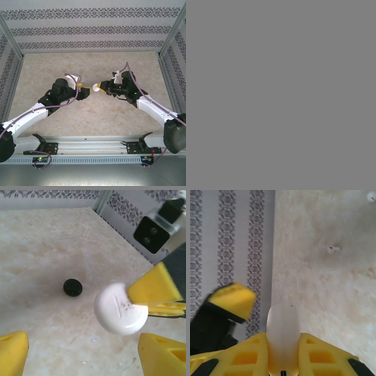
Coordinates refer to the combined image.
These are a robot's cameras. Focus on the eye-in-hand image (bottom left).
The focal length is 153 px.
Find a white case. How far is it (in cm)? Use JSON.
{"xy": [121, 310], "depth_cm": 13.2}
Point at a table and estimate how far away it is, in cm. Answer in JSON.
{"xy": [19, 248], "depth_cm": 41.5}
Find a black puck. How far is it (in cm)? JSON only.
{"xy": [73, 287], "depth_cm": 37.5}
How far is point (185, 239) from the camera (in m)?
0.17
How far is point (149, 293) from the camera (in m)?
0.13
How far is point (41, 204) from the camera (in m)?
0.58
